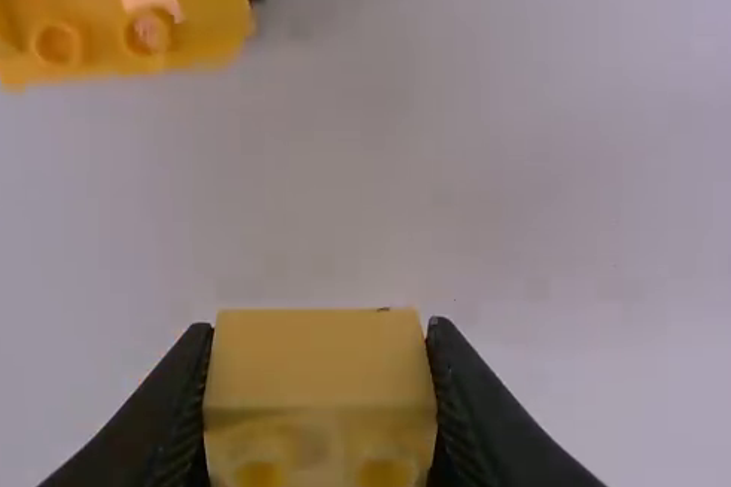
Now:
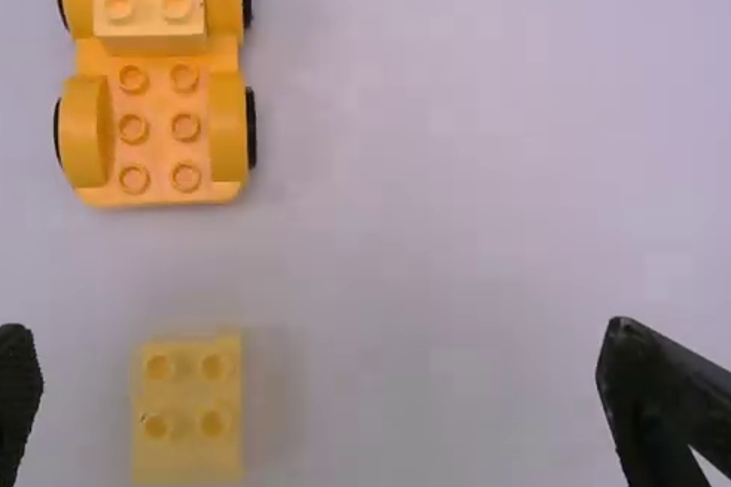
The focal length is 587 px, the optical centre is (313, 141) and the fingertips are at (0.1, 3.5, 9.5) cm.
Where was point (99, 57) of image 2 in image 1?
out of view
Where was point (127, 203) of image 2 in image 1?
[60, 76]
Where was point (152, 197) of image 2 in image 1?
[96, 67]
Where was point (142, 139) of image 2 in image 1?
out of view
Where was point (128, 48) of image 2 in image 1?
out of view
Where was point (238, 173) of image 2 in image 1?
[232, 24]
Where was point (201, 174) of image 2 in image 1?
[172, 25]
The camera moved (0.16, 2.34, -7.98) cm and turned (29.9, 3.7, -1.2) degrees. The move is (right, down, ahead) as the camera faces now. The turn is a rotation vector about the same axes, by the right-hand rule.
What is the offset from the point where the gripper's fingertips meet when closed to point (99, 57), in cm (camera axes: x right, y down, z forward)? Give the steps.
In image 1: out of view, so can't triangulate
Depth by eye: about 18.2 cm
Right of the camera = (x - centre x) * depth / focal length = (99 - 313) * 18.2 / 587 = -6.6 cm
Down from the camera = (y - centre y) * depth / focal length = (57 - 141) * 18.2 / 587 = -2.6 cm
Offset = (right, down, depth) - fingertips = (-6.6, -2.6, 18.2) - (0.1, 3.5, 9.5) = (-6.7, -6.1, 8.7) cm
If I closed now, would that point be between the fingertips? no
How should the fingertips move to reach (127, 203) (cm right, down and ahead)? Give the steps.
In image 1: (60, 76)
Lens distortion: small
Without the rotation = (60, 76) rotated by (-29.9, -3.7, 1.2) degrees = (-12, 394)
Shift in y = 394 - 203 = 191 px
Pixels from centre = 394 - 141 = 253 px
Depth = (focal length * move down - pixels from centre * move ahead) / shift = (587 * 2.34 - 253 * (-7.98)) / 191 = (1373.58 - (-2018.94)) / 191 = 3392.52 / 191 = 17.8 cm
Right of the camera = (x - centre x) * depth / focal length = (127 - 313) * 17.8 / 587 = -5.6 cm
Down from the camera = (y - centre y) * depth / focal length = (203 - 141) * 17.8 / 587 = 1.9 cm
Offset = (right, down, depth) - fingertips = (-5.6, 1.9, 17.8) - (0.1, 3.5, 9.5) = (-5.7, -1.6, 8.3) cm
If I closed now, would that point be between the fingertips? no
